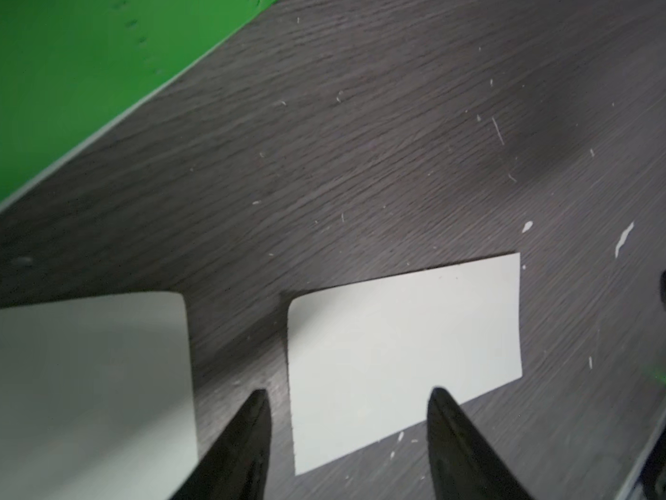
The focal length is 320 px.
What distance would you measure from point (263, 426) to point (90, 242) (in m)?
0.073

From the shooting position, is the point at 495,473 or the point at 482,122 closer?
the point at 495,473

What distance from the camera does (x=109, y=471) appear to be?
10.7cm

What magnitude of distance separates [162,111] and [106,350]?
73 mm

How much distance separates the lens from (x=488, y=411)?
181 millimetres

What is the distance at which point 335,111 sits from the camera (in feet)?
0.420

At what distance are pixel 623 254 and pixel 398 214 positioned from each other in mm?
205

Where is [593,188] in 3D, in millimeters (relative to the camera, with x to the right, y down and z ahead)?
(178, -39, 208)

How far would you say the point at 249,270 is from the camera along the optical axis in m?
0.120

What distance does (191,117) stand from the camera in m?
0.107

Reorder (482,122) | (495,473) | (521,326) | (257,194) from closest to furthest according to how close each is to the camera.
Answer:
(495,473) < (257,194) < (482,122) < (521,326)

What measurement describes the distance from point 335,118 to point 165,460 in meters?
0.131

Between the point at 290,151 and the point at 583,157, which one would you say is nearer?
the point at 290,151

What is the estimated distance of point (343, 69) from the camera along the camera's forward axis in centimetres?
12.8

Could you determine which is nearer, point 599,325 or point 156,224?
point 156,224

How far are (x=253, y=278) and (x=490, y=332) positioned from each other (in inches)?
5.23

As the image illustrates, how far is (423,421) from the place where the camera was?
0.161 meters

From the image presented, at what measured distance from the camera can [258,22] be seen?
0.113 meters

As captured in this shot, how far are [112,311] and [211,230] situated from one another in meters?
0.037

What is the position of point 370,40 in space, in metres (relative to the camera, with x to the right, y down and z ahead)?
(0.016, -0.085, 0.132)

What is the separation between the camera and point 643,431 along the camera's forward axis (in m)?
0.261

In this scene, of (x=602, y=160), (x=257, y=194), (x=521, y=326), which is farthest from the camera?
(x=602, y=160)

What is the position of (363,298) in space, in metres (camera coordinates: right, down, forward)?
(0.014, 0.019, 0.140)
